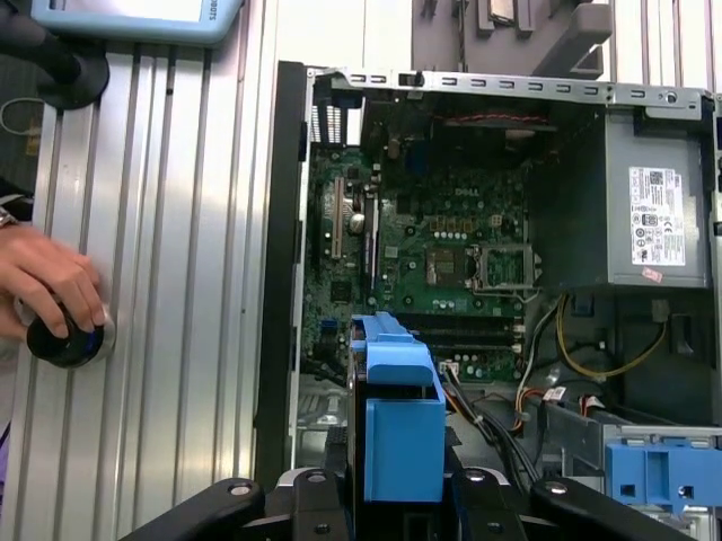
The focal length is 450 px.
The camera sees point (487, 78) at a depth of 33.6 centimeters.
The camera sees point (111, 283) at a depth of 48.3 centimeters.
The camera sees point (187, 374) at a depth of 47.7 centimeters.
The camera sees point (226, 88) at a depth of 51.0 centimeters.
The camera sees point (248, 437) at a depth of 47.3 centimeters.
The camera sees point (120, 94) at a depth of 50.4 centimeters.
